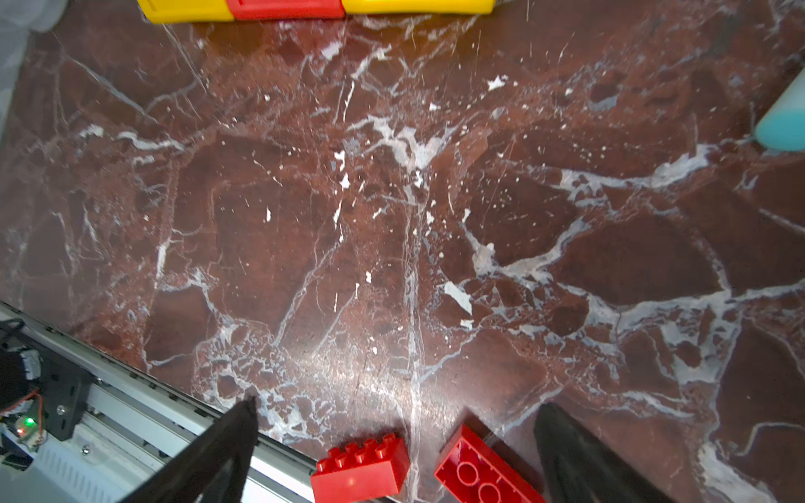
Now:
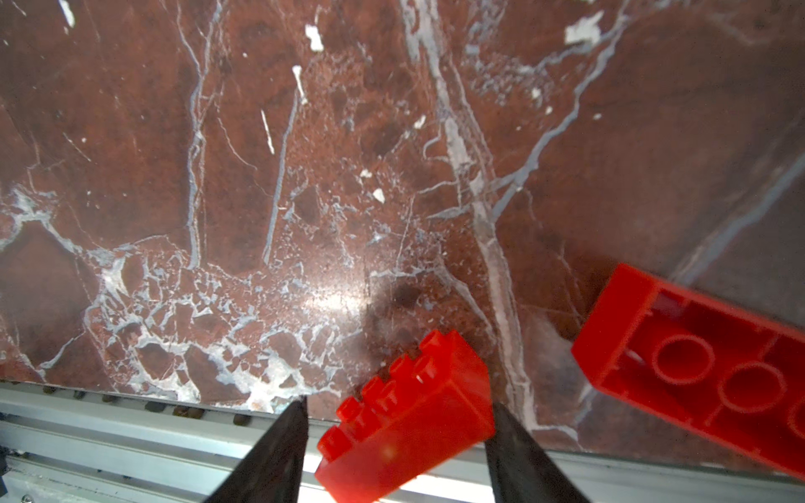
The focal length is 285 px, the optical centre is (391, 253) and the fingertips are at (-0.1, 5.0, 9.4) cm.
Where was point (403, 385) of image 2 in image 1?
[368, 453]
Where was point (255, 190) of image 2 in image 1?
[320, 323]
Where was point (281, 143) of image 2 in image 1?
[340, 309]
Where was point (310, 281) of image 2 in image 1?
[330, 377]
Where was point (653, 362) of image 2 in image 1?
[457, 472]
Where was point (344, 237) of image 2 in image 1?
[353, 362]
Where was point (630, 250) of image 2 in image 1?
[471, 418]
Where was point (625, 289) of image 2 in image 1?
[459, 436]
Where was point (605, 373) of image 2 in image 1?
[438, 470]
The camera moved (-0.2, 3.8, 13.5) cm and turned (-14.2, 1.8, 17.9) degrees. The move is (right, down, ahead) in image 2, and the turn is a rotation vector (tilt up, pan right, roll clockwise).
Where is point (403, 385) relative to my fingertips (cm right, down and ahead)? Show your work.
Same point in image 1: (368, 453)
Lens distortion: small, but non-square pixels can throw off triangulation
Depth ~ 9.1 cm
Right of the camera ~ 0.4 cm
Down from the camera ~ 4.0 cm
Offset = (right, down, depth) - fingertips = (0.4, 4.0, 9.1) - (-0.1, 5.0, 9.4) = (0.5, -1.0, -0.3) cm
Between the fingers? maybe
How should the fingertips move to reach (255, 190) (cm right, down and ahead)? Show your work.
Same point in image 1: (320, 323)
Lens distortion: small, but non-square pixels can throw off triangulation
Depth ~ 11.8 cm
Right of the camera ~ -5.7 cm
Down from the camera ~ -2.4 cm
Offset = (right, down, depth) - fingertips = (-5.7, -2.4, 11.8) - (-0.1, 5.0, 9.4) = (-5.6, -7.4, 2.4) cm
Between the fingers? no
